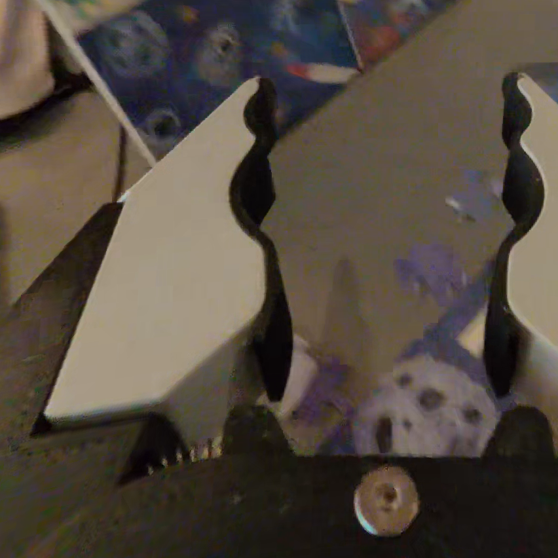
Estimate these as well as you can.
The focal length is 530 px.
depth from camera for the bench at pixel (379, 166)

30.6 cm

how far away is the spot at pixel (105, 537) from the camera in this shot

6.0 cm

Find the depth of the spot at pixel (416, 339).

25.5 cm

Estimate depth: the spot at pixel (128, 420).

7.2 cm

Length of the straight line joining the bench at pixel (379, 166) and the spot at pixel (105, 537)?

27.3 cm

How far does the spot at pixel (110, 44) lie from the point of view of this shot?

24.6 cm

